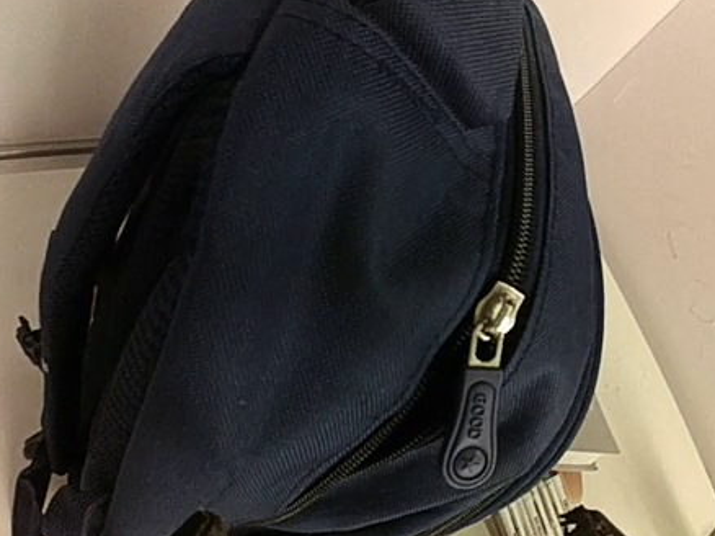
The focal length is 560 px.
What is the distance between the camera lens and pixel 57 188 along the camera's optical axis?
512mm

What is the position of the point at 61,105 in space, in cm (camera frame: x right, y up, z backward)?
(-31.1, 16.5, -50.8)

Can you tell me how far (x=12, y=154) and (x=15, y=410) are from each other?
0.912ft

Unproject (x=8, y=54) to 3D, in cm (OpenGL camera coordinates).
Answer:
(-33.0, 19.5, -42.6)

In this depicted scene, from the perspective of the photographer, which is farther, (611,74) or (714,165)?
(611,74)

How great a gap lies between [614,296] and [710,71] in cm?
39.6

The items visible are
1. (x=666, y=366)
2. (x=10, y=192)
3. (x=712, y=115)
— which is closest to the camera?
(x=10, y=192)

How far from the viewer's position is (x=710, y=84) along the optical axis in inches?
27.35

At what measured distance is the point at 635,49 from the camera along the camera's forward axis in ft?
2.593

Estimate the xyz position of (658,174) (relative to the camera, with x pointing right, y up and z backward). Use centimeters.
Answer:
(48.4, 15.1, -79.6)

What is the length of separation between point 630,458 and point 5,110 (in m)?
0.872

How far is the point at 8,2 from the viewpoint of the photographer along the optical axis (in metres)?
0.380

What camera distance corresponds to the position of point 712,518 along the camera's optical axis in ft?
2.252

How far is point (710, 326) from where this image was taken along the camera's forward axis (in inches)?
29.33

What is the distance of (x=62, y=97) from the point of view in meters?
0.501

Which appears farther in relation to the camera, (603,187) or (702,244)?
(603,187)

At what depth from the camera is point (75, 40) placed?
449 millimetres

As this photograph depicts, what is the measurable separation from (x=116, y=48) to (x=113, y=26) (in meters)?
0.027

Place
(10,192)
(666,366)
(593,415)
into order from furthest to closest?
1. (666,366)
2. (593,415)
3. (10,192)

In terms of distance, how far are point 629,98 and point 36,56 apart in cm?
85.0

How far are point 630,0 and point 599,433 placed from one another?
0.605 meters

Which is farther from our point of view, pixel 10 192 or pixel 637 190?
pixel 637 190

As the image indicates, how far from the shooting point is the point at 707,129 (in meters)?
0.712
